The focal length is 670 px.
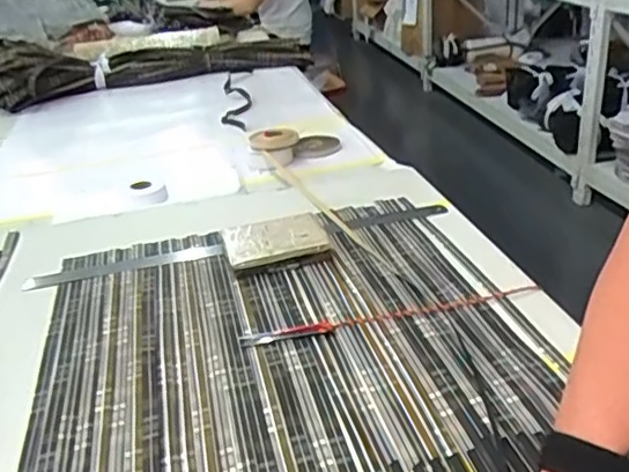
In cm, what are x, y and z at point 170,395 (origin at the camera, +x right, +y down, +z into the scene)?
(-15.3, 16.9, 70.9)

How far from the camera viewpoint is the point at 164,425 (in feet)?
2.169

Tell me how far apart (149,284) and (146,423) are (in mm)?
282

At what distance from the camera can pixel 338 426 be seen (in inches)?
25.28

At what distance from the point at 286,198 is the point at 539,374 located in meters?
0.619

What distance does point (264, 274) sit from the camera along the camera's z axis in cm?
90.5

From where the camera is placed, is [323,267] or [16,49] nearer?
[323,267]

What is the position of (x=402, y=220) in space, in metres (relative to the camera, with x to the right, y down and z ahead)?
(0.137, -0.024, 1.037)

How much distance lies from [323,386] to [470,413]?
0.151 meters

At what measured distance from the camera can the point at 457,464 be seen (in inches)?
23.04

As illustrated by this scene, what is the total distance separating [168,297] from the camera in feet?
2.854

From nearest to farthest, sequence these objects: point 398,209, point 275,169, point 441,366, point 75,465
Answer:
point 75,465
point 441,366
point 398,209
point 275,169

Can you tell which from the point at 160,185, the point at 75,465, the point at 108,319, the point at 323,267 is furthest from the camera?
the point at 160,185

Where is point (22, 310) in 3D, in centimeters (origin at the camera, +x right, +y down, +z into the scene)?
(-39.1, 10.0, 89.4)

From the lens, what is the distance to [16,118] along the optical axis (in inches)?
64.63

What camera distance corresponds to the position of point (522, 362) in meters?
0.694

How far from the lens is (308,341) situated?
76.3 cm

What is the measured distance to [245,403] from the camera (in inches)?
26.75

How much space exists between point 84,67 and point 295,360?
1.437m

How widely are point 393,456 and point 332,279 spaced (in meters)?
0.321

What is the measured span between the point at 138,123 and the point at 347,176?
70.0 cm

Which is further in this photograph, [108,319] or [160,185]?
[160,185]

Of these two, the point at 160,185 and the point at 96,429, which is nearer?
the point at 96,429
